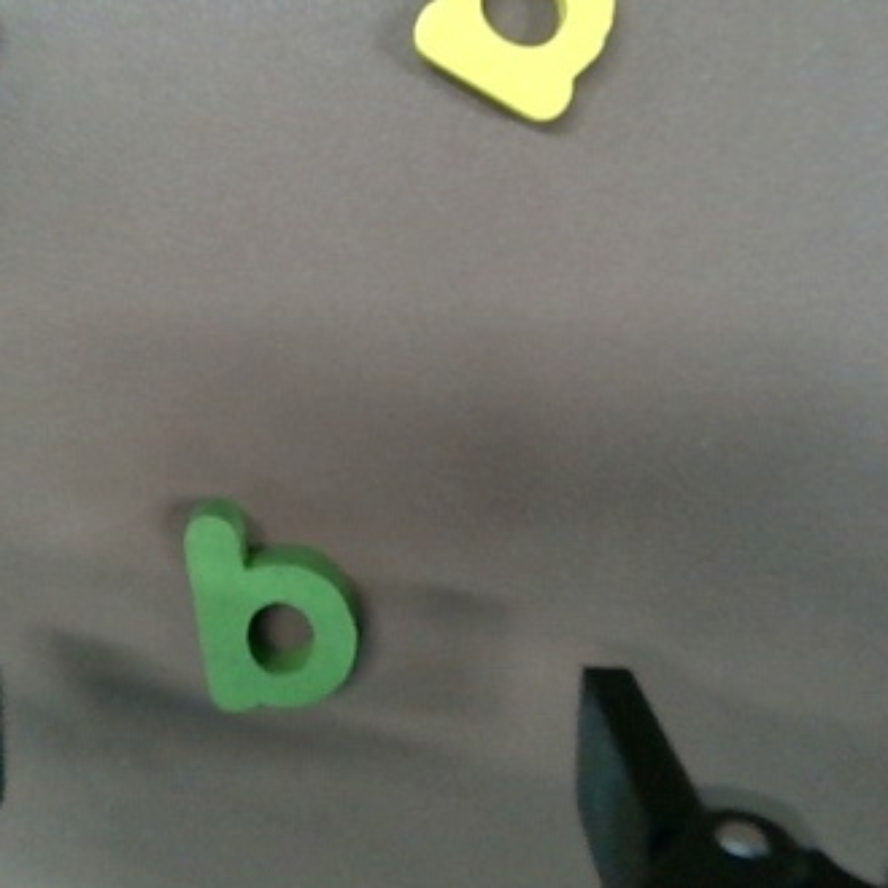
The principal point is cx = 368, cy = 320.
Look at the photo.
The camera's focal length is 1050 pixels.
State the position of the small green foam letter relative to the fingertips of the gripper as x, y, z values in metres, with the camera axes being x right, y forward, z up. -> [-0.009, -0.004, 0.019]
